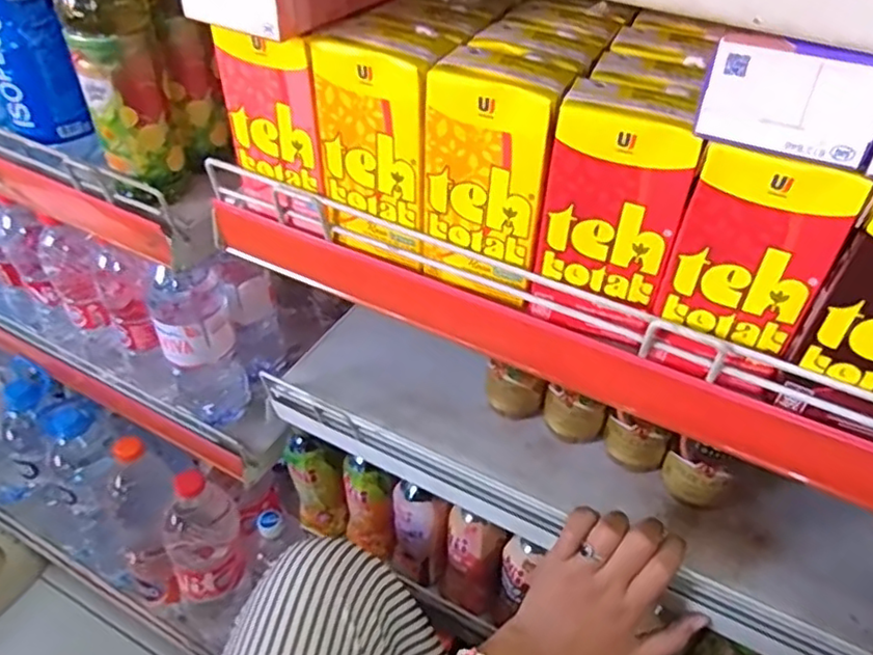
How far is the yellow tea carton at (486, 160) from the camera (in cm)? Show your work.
Edges: (502, 53), (457, 286)
True span ~ 12.7 cm
Span in pixels = sqrt((502 - 457)**2 + (286 - 53)**2) = 237 px
Focal length ~ 650 px
Depth = focal length * true span / span in pixels = 650 * 12.7 / 237 = 34.8 cm
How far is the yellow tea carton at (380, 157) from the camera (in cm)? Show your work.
Edges: (385, 18), (350, 247)
True span ~ 13.1 cm
Span in pixels = sqrt((385 - 350)**2 + (247 - 18)**2) = 232 px
Depth = focal length * true span / span in pixels = 650 * 13.1 / 232 = 36.7 cm
